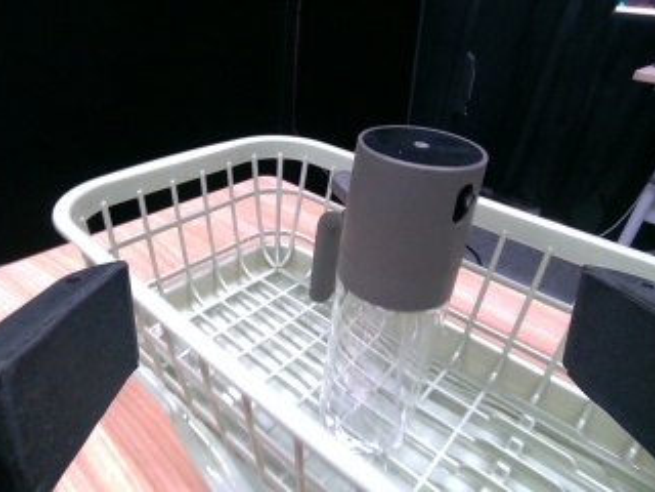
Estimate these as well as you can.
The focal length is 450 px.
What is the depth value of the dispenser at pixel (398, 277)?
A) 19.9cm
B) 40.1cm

A)

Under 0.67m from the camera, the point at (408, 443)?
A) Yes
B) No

A)

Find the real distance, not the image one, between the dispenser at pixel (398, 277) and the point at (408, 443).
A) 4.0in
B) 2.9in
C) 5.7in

C)

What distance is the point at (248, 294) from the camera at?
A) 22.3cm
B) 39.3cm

B)

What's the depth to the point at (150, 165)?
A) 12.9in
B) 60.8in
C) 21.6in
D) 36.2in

A)

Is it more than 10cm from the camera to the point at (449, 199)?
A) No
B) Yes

B)

